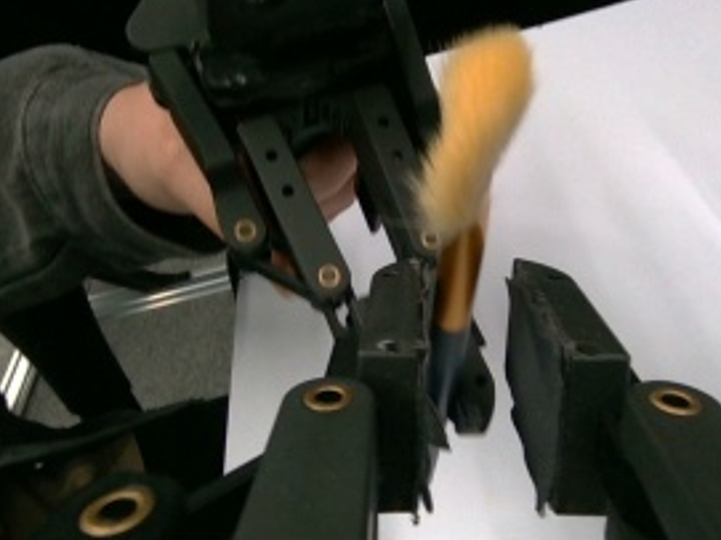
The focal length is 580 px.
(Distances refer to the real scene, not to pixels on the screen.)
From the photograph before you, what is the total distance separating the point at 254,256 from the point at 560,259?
0.669 feet

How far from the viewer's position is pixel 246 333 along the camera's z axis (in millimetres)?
331

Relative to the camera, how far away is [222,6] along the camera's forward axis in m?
0.138

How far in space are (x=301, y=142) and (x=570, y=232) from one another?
0.193m

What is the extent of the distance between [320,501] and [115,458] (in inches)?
16.79

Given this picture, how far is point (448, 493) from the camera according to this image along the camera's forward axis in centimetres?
23.8

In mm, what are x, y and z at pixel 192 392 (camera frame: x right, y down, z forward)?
(-325, 239, 1166)

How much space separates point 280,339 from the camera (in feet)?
1.054

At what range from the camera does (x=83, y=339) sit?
53.3 cm

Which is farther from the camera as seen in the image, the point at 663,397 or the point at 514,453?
the point at 514,453

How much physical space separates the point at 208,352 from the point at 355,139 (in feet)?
3.681

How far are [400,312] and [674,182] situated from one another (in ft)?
0.964

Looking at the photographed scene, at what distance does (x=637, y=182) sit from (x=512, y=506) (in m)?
0.202

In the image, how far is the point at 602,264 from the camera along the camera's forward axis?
0.959 ft

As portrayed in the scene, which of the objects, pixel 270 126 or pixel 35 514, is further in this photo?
pixel 35 514

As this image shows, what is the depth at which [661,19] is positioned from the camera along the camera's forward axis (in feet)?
1.401

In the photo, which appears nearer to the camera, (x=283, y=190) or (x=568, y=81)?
(x=283, y=190)

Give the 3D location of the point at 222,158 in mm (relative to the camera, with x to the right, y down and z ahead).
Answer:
(-34, -28, 149)

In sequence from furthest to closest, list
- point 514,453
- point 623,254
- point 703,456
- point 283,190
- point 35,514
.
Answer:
point 35,514 > point 623,254 > point 514,453 > point 283,190 > point 703,456

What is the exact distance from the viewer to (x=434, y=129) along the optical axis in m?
0.157

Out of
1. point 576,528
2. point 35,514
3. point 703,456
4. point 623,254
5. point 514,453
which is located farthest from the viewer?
point 35,514

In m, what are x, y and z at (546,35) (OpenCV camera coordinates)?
(0.151, -0.190, 0.455)

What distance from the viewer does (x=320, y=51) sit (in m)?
0.156
